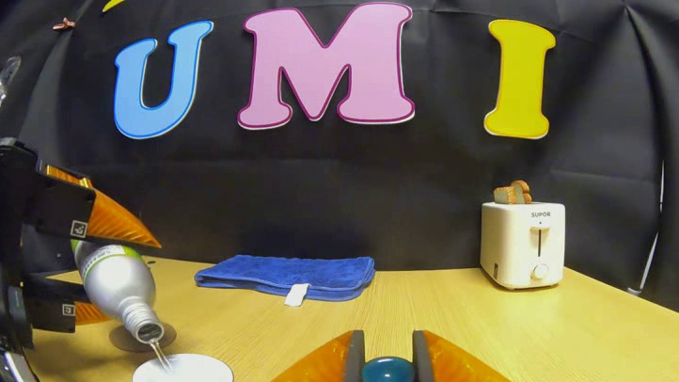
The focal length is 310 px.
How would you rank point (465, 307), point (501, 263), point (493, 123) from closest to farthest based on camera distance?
point (465, 307) < point (501, 263) < point (493, 123)

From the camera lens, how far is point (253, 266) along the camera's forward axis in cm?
64.9

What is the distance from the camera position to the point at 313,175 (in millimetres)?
652

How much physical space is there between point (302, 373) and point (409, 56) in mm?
630

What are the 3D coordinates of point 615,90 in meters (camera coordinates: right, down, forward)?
(0.614, -0.279, 0.436)

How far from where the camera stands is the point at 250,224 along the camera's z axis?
2.279ft

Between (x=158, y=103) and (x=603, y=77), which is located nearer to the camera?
(x=603, y=77)

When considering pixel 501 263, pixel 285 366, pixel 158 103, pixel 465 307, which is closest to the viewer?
pixel 285 366

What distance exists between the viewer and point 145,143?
66.3 centimetres

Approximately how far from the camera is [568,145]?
0.508 m

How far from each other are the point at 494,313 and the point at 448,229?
0.991 feet

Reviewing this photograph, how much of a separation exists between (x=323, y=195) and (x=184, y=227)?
388 millimetres

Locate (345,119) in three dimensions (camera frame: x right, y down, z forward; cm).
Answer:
(1.0, -16.7, 61.2)

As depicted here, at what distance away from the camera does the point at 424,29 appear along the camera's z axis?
54.3 cm

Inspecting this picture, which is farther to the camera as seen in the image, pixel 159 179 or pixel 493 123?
pixel 159 179

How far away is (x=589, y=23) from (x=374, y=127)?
63.1 cm

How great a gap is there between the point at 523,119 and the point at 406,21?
349mm

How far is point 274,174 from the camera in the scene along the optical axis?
66.0cm

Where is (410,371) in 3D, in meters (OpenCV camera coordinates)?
(0.025, 0.081, 0.098)

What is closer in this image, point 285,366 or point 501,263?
point 285,366

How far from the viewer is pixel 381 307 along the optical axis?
1.477 ft

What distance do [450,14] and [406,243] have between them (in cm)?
59.8

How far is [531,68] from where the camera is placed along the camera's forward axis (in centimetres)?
49.8
